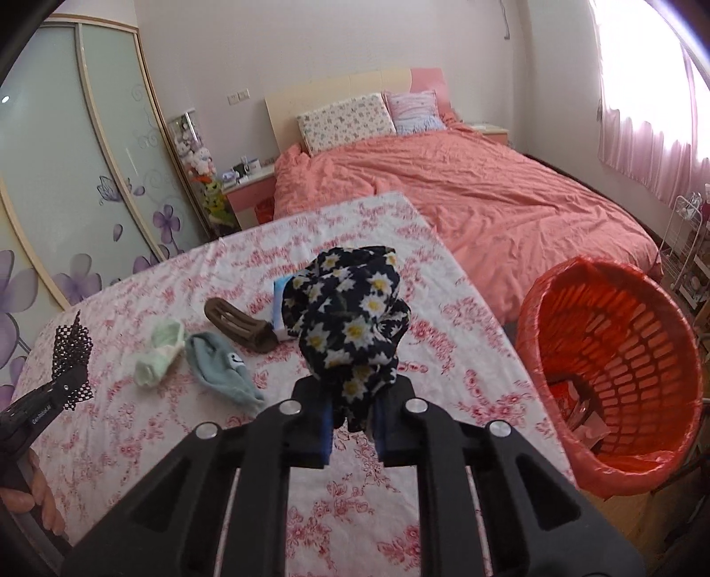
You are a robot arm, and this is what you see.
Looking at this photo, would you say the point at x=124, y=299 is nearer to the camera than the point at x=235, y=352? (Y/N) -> N
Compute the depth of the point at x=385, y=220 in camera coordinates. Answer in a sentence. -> The point at x=385, y=220 appears at a camera distance of 375 mm.
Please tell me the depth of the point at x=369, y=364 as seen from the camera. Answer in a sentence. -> The point at x=369, y=364 appears at a camera distance of 83 mm.
